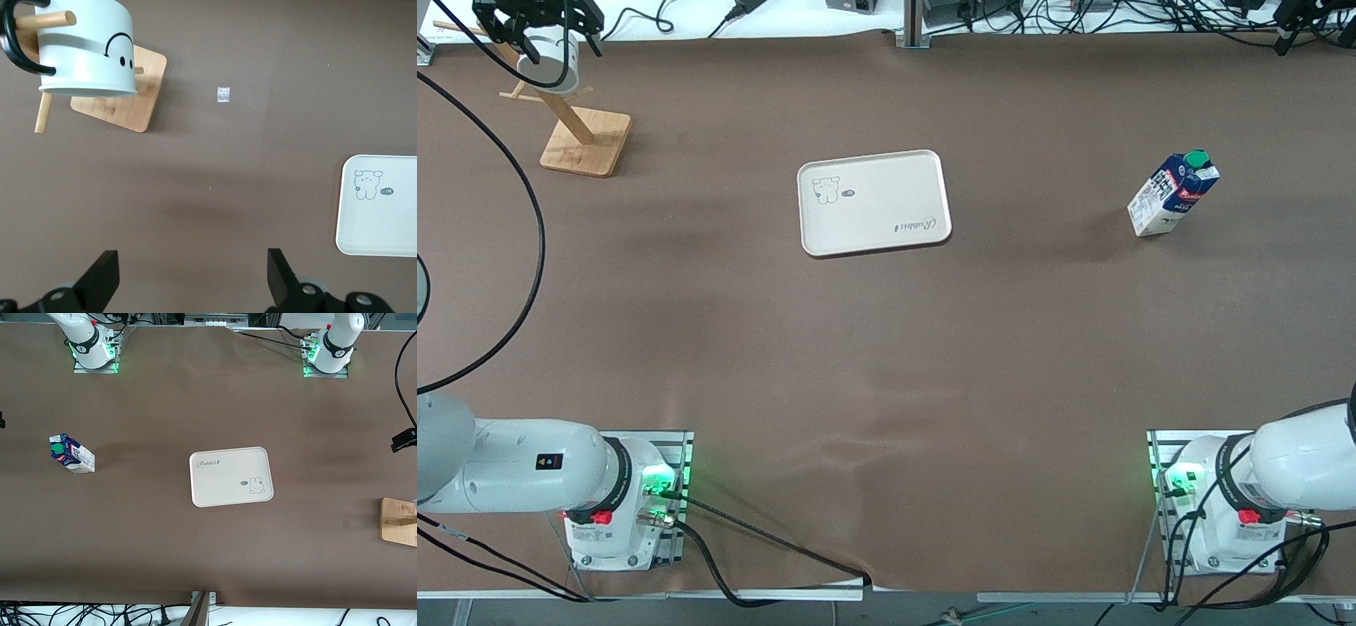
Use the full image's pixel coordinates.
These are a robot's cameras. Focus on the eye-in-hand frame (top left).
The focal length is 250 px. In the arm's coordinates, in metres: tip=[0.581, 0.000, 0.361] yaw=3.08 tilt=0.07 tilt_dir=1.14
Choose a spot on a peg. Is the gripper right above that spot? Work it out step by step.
Peg: pixel (45, 19)
Where the gripper would land: (210, 162)
Offset right in the image ~ -0.108 m
Offset up in the image ~ 0.162 m
Image right, in the arm's axes = (cos(yaw), sin(yaw)) = (cos(3.08), sin(3.08)) = (-0.998, 0.062)
Image up, in the arm's axes = (-sin(yaw), cos(yaw)) = (-0.062, -0.998)
Move = offset right * image right + offset up * image up = -0.108 * (-0.998, 0.062) + 0.162 * (-0.062, -0.998) = (0.098, -0.168) m
Goal = tip + move = (0.581, 0.000) + (0.098, -0.168) = (0.679, -0.168) m
Distance to move = sqrt(0.098**2 + (-0.168)**2) = 0.194 m
Lined up (within 0.02 m)? 0.194 >= 0.02, so no
